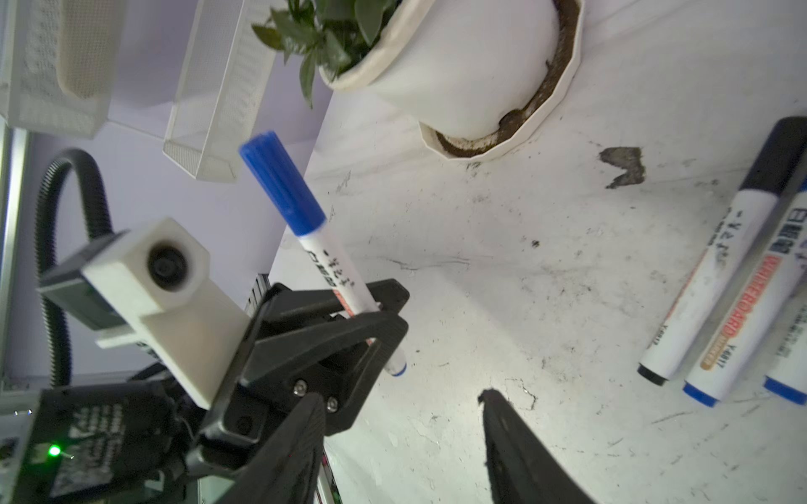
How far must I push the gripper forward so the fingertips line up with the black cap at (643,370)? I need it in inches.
About 1.9 in

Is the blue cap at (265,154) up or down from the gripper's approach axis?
Up

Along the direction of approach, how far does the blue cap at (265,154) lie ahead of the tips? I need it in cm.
About 3.4 cm

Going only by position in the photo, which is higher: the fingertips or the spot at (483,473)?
The fingertips

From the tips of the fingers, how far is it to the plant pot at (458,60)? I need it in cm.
About 18.0 cm

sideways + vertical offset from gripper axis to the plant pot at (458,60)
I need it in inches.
Right by 1.5 in / up by 4.1 in

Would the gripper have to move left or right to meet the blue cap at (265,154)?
Left

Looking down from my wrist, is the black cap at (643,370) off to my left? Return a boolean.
False

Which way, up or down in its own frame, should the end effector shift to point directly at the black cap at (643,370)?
Down

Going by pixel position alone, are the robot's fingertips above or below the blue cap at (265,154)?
Below

